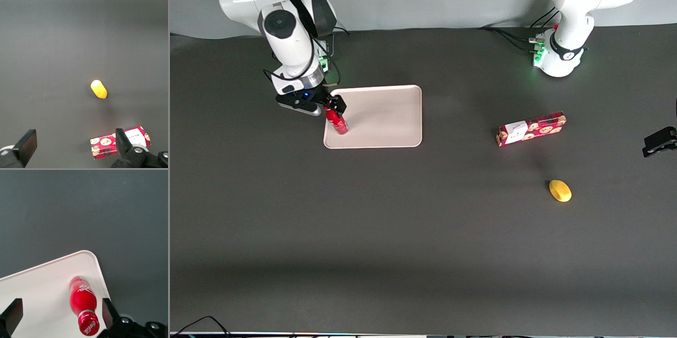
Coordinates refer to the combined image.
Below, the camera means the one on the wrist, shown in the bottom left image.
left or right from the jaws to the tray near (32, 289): Left
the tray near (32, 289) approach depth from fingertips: 20 centimetres
